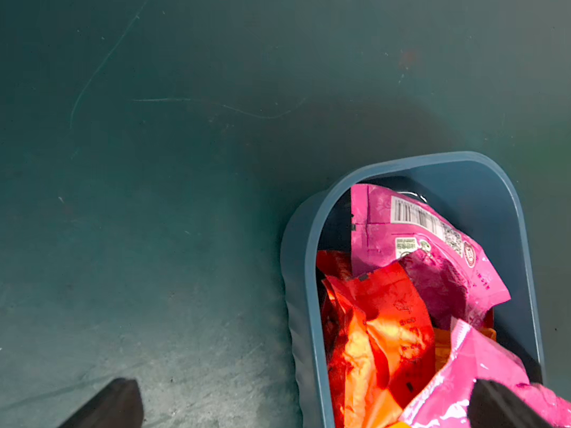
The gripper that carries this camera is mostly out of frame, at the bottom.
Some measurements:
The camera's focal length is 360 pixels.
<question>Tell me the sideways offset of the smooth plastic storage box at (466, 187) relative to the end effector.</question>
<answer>Right 10.8 centimeters.</answer>
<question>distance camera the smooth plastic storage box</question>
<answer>24.3 centimeters.</answer>
